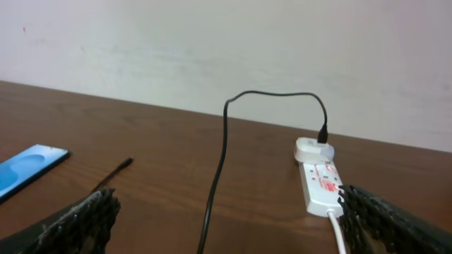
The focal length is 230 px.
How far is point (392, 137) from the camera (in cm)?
58.8
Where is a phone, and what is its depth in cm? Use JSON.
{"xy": [29, 165], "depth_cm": 37.3}
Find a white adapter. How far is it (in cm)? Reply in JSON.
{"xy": [313, 152], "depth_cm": 41.4}
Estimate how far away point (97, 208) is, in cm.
8.4
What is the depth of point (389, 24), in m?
0.489
